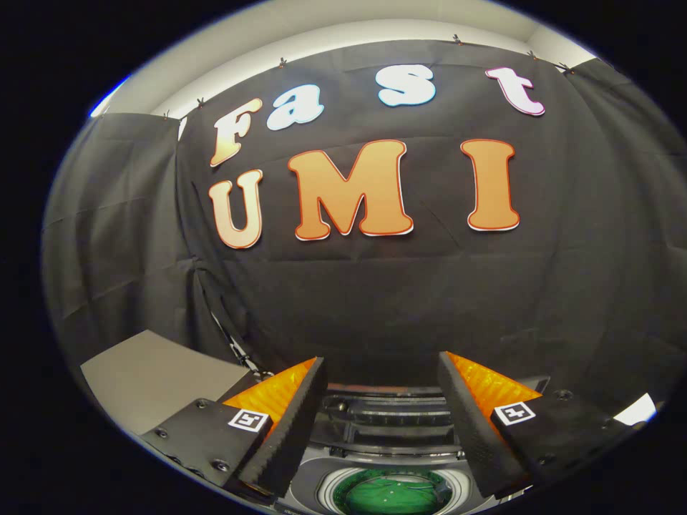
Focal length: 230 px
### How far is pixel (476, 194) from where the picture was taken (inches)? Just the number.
22.3

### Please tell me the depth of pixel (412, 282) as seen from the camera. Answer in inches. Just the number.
26.4

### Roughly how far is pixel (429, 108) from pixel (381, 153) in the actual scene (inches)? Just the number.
9.9

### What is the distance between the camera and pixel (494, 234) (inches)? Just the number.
22.2

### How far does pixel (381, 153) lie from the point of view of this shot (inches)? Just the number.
25.1

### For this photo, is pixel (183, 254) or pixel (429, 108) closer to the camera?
pixel (429, 108)

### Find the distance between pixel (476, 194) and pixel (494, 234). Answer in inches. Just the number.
5.6

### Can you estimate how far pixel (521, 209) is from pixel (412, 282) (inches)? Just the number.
16.6

